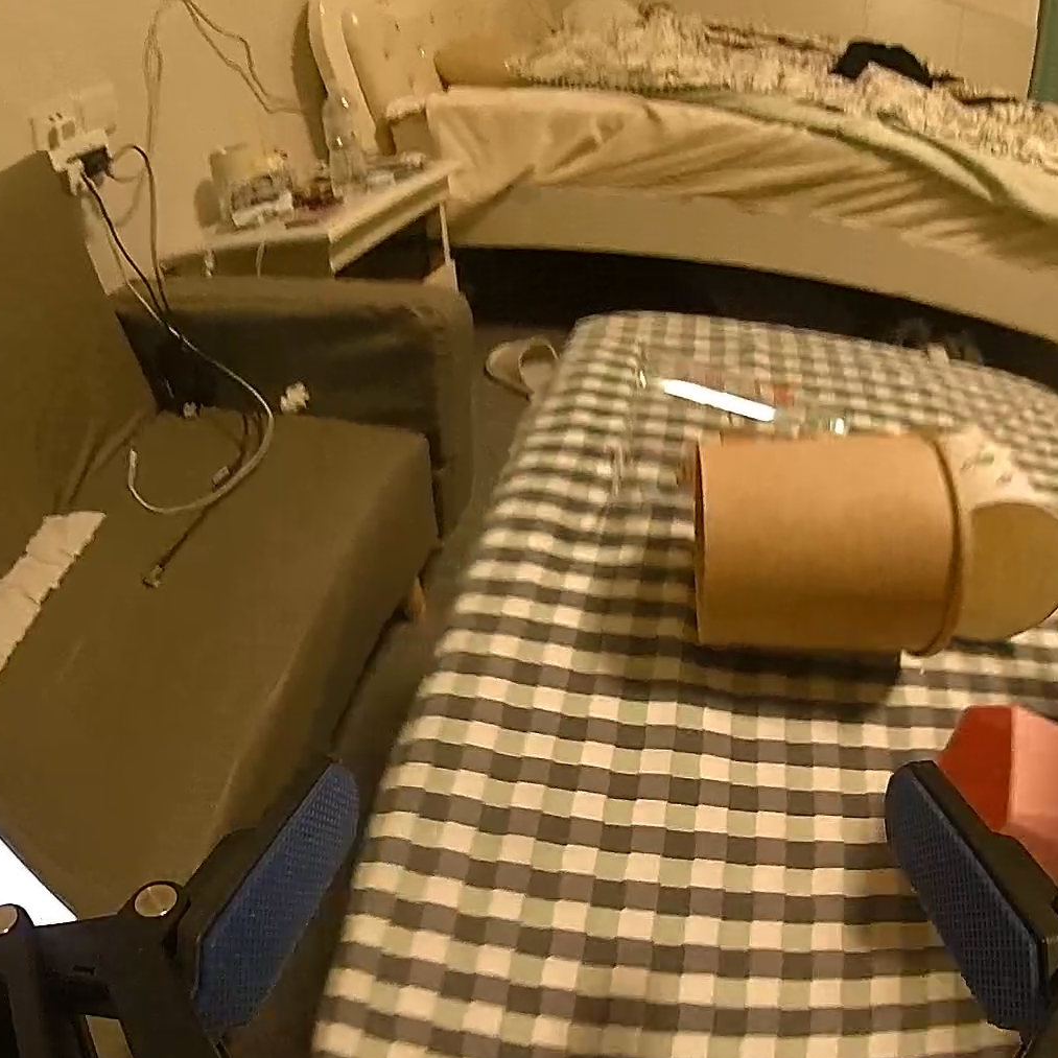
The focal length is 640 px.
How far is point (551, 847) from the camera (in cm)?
19.2
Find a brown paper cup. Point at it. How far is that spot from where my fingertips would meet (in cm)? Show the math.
Where the fingertips would meet: pixel (620, 748), depth ≈ 13.1 cm
Brown paper cup: pixel (826, 545), depth ≈ 19.4 cm
Forward = object depth - fingertip depth = 19.4 - 13.1 = 6.3 cm
Right of the fingertips ≈ 6.5 cm
Down from the fingertips ≈ -4.6 cm
Total distance = √(forward² + right² + down²) = √(6.3² + 6.5² + (-4.6)²) = 10.2 cm
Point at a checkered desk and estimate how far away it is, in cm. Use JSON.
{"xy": [622, 806], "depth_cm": 20.2}
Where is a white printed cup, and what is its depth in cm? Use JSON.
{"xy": [988, 472], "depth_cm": 23.1}
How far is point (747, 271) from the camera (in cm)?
143.3
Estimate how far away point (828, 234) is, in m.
1.125
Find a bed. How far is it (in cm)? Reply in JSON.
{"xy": [800, 148], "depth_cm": 102.0}
